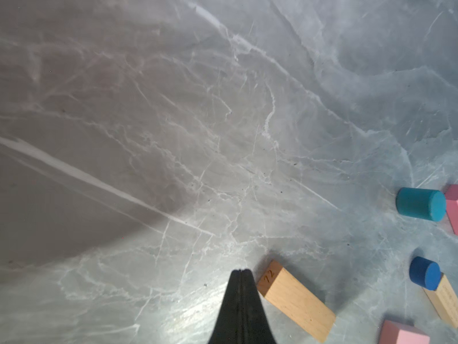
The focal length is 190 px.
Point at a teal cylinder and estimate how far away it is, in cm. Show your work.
Location: (422, 204)
Opposite edges: (419, 218), (423, 189)
Size in the image = √((423 - 419)² + (218 - 189)²) = 29 px
Real size ≈ 2.8 cm
Distance = focal length × real size / size in the image = 190 × 2.8 / 29 = 18.3 cm
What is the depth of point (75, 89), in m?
0.112
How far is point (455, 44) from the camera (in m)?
0.257
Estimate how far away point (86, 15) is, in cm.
11.3
